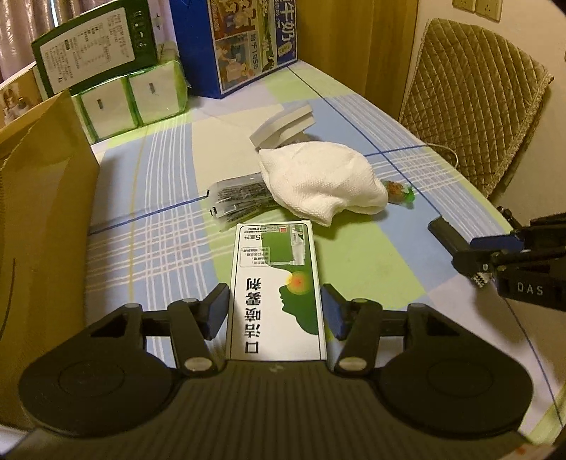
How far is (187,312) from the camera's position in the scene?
0.090 m

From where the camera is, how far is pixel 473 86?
49.1 cm

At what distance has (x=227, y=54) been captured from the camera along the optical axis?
38.1 centimetres

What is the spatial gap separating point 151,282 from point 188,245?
47 millimetres

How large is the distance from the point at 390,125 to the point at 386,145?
0.063 meters

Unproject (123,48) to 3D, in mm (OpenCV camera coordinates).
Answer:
(-227, -262, 278)

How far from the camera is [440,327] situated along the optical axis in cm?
7.3

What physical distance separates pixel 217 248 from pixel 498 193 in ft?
2.692

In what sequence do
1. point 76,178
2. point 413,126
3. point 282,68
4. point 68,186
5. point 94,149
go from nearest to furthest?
point 68,186 < point 76,178 < point 94,149 < point 282,68 < point 413,126

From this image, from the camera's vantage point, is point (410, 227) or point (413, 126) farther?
point (413, 126)

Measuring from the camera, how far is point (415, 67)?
2.121ft

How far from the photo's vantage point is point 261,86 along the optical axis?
45.3cm

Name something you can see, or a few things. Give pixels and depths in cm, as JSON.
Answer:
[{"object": "white towel", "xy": [318, 180], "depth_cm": 20.1}, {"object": "green-and-white box", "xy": [276, 294], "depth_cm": 15.0}, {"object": "checked cloth", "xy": [159, 248], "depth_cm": 22.2}]

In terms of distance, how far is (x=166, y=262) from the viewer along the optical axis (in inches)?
8.37

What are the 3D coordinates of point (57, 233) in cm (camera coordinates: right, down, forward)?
(-18.5, 0.7, 16.7)

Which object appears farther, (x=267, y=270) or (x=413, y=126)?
(x=413, y=126)

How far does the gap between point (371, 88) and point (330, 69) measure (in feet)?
0.626

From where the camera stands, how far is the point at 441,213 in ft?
0.777
